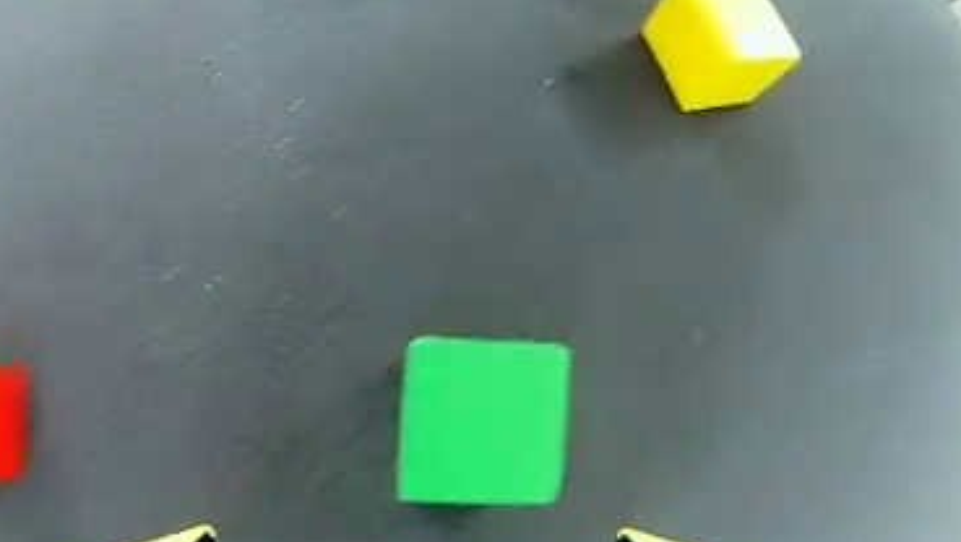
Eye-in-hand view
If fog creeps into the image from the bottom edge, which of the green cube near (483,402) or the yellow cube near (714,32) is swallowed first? The green cube
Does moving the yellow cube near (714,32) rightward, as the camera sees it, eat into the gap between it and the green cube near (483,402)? No
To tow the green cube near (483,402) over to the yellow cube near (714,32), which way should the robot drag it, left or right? Right
